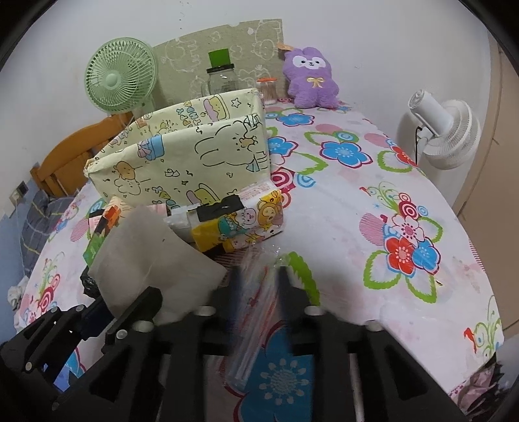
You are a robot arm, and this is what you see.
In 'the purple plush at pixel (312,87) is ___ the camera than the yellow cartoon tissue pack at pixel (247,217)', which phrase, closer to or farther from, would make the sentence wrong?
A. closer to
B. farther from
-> A.
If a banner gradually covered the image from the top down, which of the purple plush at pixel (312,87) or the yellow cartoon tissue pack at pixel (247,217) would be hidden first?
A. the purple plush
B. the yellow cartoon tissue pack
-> A.
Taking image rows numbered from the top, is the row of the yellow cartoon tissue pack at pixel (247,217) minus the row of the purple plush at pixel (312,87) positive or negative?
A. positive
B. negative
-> A.
